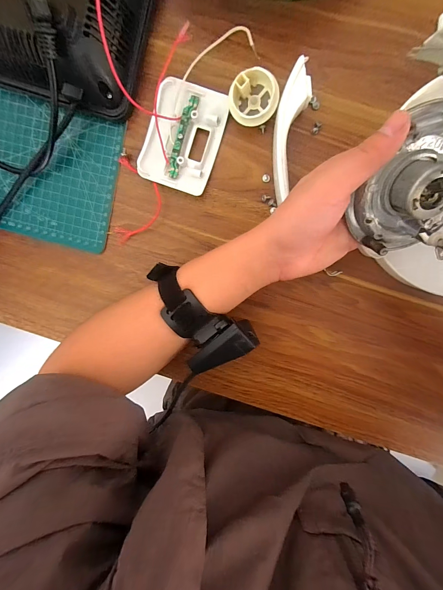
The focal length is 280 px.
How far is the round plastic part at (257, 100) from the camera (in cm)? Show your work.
Edges: (254, 66), (254, 127)
Actual size ≈ 5.9 cm
Apparent size = 127 - 66 = 61 px
Depth = focal length · actual size / apparent size = 280 · 5.9 / 61 = 27.1 cm
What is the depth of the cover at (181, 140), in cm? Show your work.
Edges: (199, 85), (167, 187)
Actual size ≈ 10.9 cm
Apparent size = √((199 - 167)² + (187 - 85)²) = 107 px
Depth = focal length · actual size / apparent size = 280 · 10.9 / 107 = 28.5 cm
